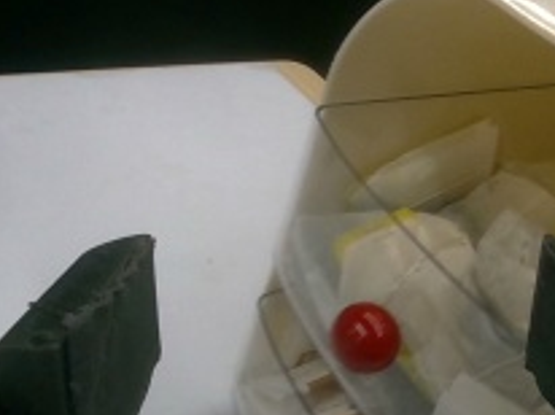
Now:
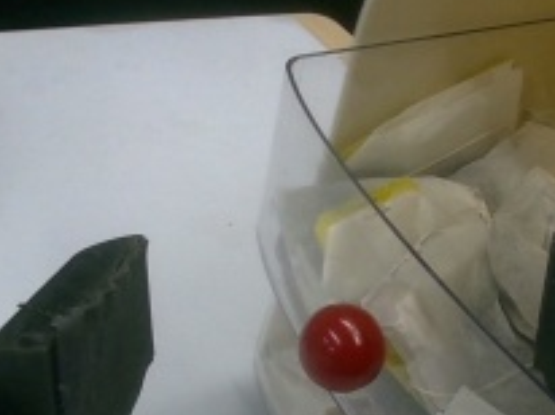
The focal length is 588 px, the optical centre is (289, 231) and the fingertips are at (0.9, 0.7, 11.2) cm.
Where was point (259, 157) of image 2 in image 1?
[238, 198]
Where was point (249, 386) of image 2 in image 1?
[226, 412]
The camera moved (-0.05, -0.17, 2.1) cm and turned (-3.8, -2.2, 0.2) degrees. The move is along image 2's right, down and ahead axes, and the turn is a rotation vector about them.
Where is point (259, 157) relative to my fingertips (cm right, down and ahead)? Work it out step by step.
In image 1: (238, 198)
Lens distortion: small
Without the rotation = (238, 198) rotated by (3.8, 2.2, -0.2) degrees = (260, 159)
Disparity in y = 159 − 157 = 2 px, too small to triangulate
Depth ≈ 37.5 cm
Right of the camera = (x − centre x) × depth ÷ focal length = (259 − 289) × 37.5 ÷ 588 = -1.9 cm
Down from the camera = (y − centre y) × depth ÷ focal length = (157 − 231) × 37.5 ÷ 588 = -4.7 cm
From the fingertips = (right, down, depth) − fingertips = (-1.9, -4.7, 37.5) − (0.9, 0.7, 11.2) = (-2.8, -5.4, 26.3) cm
Between the fingers? no
